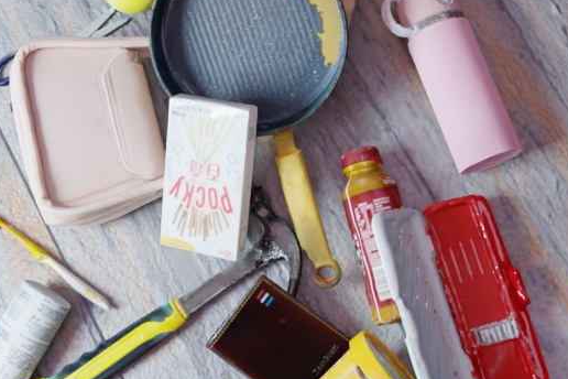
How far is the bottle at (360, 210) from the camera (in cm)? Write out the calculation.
Edges: (357, 148), (398, 322)
Actual size ≈ 17.8 cm
Size in pixels = √((398 − 357)² + (322 − 148)²) = 179 px
Focal length ≈ 1010 px
Depth = focal length × actual size / size in pixels = 1010 × 17.8 / 179 = 100.4 cm
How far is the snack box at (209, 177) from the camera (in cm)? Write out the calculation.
Edges: (213, 99), (202, 254)
Actual size ≈ 15.4 cm
Size in pixels = √((213 − 202)² + (254 − 99)²) = 155 px
Depth = focal length × actual size / size in pixels = 1010 × 15.4 / 155 = 100.3 cm
